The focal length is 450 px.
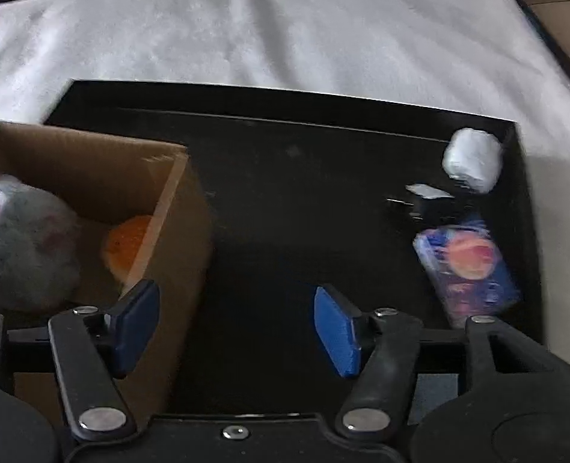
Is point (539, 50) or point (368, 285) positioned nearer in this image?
point (368, 285)

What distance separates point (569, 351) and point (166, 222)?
27.3cm

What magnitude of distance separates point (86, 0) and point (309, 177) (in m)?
0.400

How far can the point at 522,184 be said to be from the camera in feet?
0.992

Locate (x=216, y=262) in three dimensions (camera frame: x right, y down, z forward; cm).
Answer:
(-4.6, 2.1, 29.9)

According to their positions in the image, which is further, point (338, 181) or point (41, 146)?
point (338, 181)

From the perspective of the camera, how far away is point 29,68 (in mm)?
421

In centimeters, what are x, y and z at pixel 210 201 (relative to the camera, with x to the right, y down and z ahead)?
(-5.4, -2.2, 32.5)

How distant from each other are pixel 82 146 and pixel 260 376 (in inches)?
6.79

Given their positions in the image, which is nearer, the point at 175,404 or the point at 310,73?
the point at 175,404

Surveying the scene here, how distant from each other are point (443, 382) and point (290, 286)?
0.116m

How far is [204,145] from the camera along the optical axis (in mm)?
352

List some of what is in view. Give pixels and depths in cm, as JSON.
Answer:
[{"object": "black tray", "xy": [284, 147], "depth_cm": 34.9}]

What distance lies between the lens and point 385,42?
0.422 m

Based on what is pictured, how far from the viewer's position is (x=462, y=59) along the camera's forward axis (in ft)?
1.333

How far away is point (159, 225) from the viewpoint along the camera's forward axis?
0.206m

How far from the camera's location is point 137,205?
27.3cm

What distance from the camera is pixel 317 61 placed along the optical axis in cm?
41.1
